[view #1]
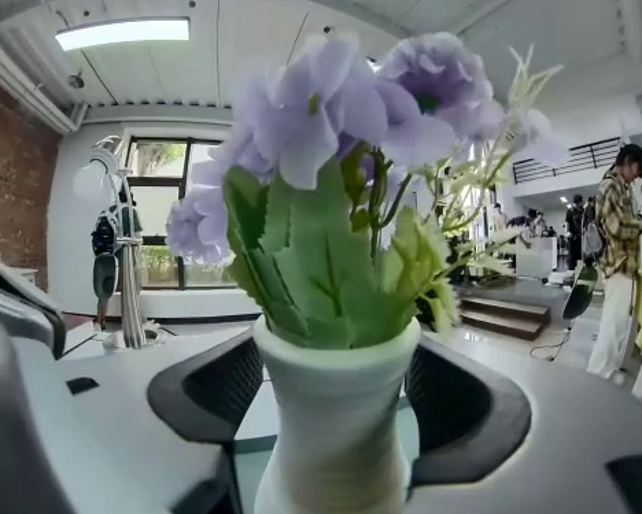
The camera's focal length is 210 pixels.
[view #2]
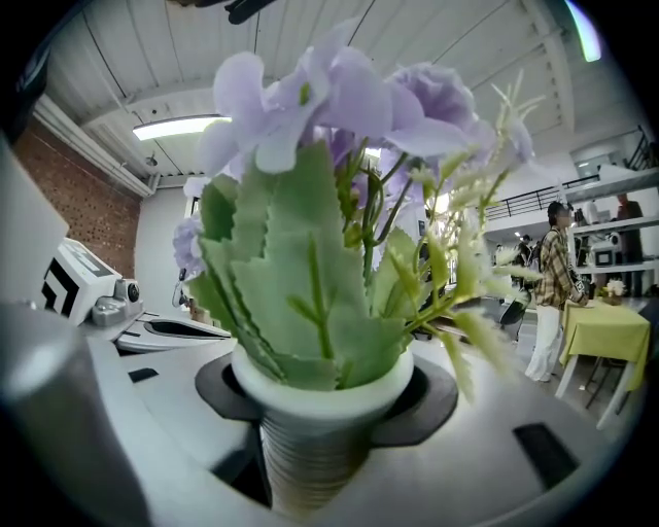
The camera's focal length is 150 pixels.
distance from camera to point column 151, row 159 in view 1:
8 feet.
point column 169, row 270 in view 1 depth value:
8 feet.
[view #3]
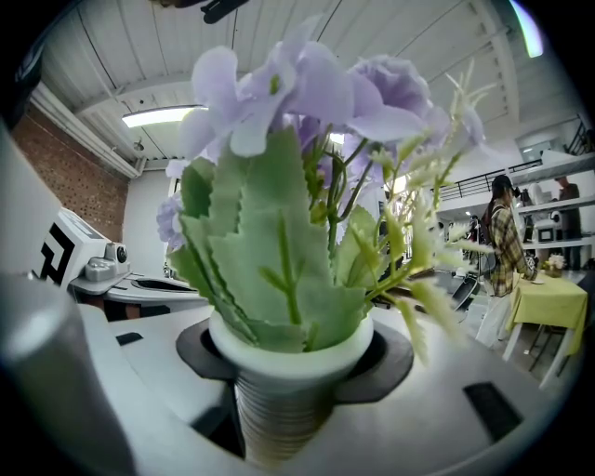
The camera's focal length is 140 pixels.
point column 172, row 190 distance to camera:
8 feet.
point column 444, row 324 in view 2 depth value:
7 feet.
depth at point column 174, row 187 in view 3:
8 feet.
